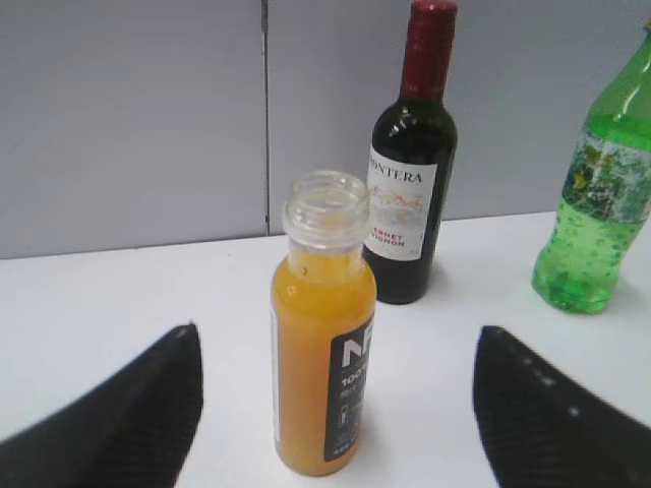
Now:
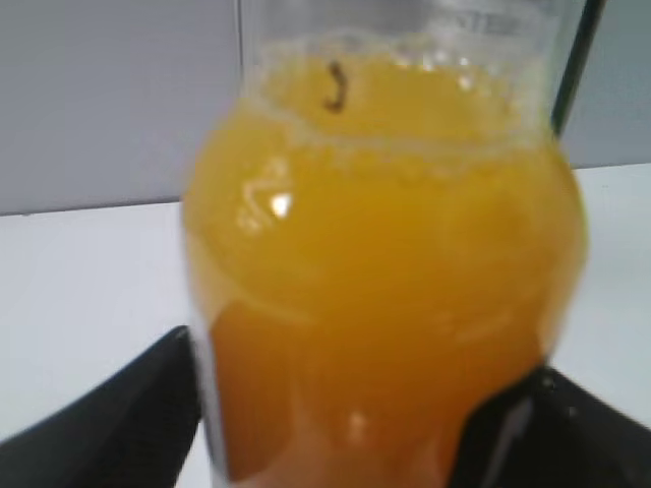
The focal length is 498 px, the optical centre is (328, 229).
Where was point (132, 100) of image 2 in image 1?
[207, 188]
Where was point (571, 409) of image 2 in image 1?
on the gripper
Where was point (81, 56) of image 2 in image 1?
[180, 166]
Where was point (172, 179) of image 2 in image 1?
[227, 230]
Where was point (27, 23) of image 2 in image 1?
[153, 152]
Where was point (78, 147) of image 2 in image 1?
[174, 214]
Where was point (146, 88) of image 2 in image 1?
[215, 181]
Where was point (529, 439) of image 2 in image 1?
on the gripper
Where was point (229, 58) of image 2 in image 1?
[263, 163]
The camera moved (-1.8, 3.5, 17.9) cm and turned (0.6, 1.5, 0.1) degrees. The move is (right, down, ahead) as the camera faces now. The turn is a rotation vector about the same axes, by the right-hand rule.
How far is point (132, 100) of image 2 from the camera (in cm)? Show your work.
Match in image 1: (207, 188)
Lens distortion: small
With the camera's turn undone = (207, 188) rotated by (-0.6, -1.5, -0.1) degrees = (193, 193)
Disparity in y = 193 - 100 = 93 px
Pixels from centre = 193 - 229 = -36 px
Depth = (focal length × move down - pixels from centre × move ahead) / disparity = (498 × 3.5 - (-36) × 17.9) / 93 = (1743 - (-644.4)) / 93 = 2387.4 / 93 = 25.7 cm
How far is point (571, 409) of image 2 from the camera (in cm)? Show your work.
Match in image 1: it moves with the camera, so can't triangulate
Depth ≈ 8.1 cm
